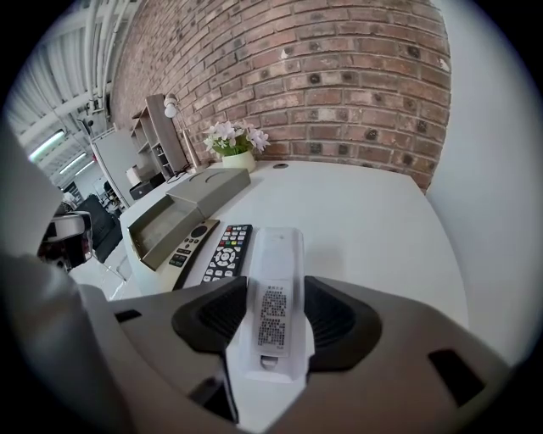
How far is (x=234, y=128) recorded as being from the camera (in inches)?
14.20

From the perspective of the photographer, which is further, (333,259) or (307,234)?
(307,234)

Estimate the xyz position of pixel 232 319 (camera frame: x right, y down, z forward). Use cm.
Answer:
(-2.9, 7.0, 7.0)

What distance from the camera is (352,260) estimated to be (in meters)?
0.16

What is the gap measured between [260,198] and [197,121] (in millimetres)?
694

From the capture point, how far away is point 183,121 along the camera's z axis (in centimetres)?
60.7

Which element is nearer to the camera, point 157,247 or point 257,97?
point 157,247

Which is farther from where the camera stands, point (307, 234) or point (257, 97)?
point (257, 97)

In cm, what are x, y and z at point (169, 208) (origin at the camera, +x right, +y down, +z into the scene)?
(-35.1, -2.2, 35.3)

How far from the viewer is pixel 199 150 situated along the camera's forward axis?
71.3 centimetres

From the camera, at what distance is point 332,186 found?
31.6 cm

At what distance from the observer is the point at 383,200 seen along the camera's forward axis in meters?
0.25

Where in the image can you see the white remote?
[276,272]

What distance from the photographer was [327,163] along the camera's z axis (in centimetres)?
44.7

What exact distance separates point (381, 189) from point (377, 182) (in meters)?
0.04

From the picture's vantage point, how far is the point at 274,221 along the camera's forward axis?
0.812 feet

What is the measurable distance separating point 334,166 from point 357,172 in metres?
0.08

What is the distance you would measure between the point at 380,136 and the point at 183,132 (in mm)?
888
